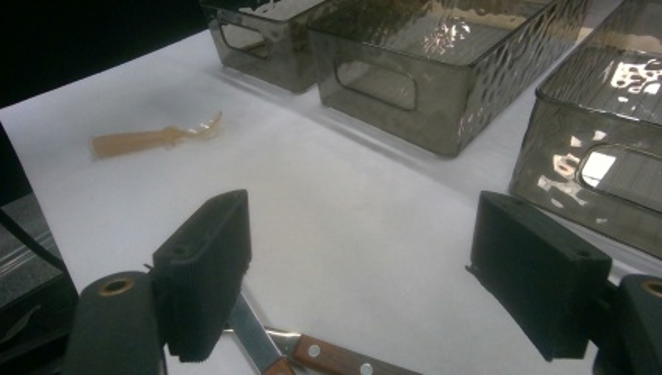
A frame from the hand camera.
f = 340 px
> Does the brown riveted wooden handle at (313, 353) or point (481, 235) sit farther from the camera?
The brown riveted wooden handle at (313, 353).
